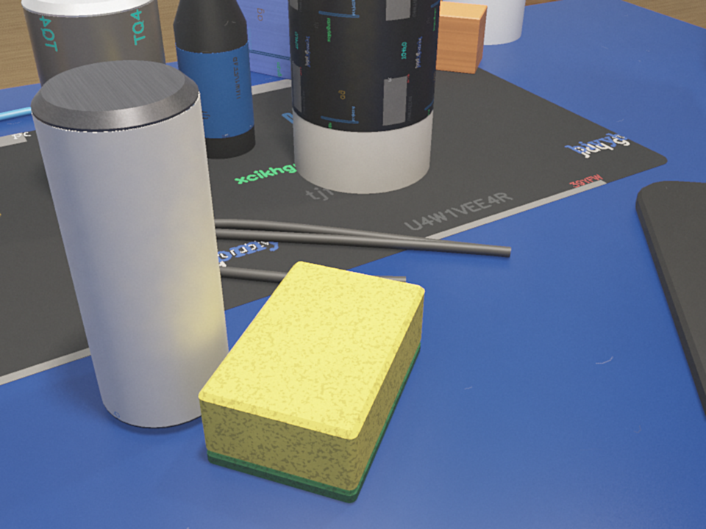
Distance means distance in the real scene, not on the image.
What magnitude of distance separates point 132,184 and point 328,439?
0.10 metres

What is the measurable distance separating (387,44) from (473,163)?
0.12 meters

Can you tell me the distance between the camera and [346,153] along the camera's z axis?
1.478ft

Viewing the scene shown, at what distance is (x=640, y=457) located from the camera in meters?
0.29

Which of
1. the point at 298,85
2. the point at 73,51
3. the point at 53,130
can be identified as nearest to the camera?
the point at 53,130

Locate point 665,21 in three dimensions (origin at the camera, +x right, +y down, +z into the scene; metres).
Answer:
(0.309, -0.241, 0.759)

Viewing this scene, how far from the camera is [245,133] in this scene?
1.645ft

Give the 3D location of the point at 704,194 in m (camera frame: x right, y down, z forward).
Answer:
(0.204, -0.041, 0.445)

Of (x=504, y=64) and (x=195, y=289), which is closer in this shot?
(x=195, y=289)

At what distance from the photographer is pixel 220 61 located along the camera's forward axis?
466mm

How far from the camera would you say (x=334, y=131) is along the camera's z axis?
1.459 ft

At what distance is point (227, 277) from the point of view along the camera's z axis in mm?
387

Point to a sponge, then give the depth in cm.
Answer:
(315, 380), 27.5 cm

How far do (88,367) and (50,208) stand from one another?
15.1cm

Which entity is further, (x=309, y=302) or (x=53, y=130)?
(x=309, y=302)

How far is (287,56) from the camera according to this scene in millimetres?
611

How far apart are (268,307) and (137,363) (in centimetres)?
5.7

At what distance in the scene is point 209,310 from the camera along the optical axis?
28.6cm

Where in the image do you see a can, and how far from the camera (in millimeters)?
(137, 232), 249 millimeters
